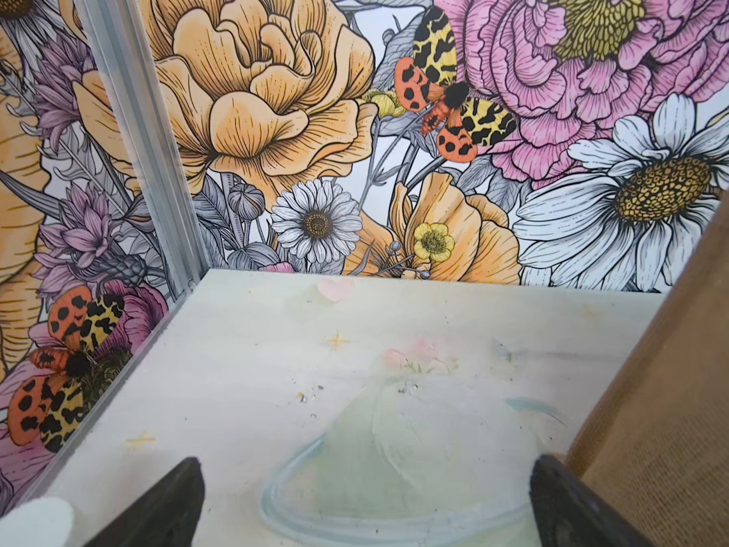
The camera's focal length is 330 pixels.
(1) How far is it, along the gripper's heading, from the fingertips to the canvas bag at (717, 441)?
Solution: About 0.026 m
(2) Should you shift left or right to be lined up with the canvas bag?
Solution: Right
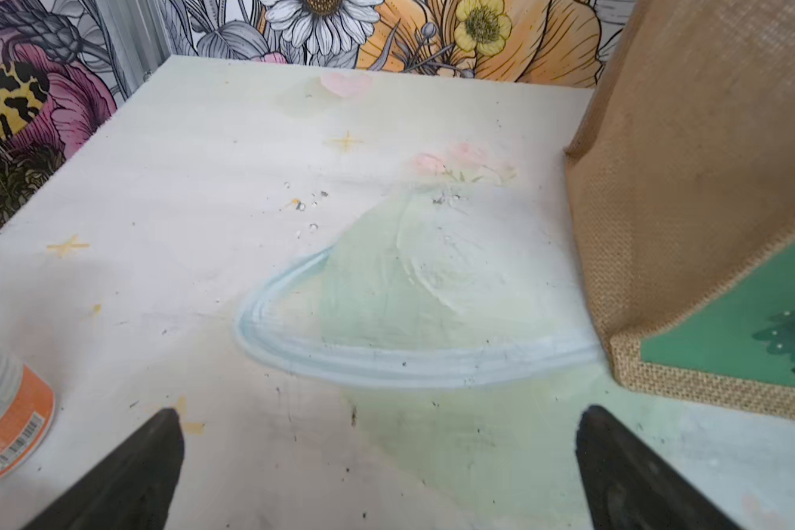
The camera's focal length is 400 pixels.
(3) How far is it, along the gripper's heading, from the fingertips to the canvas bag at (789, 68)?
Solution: About 0.066 m
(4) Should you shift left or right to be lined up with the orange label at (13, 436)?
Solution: Left
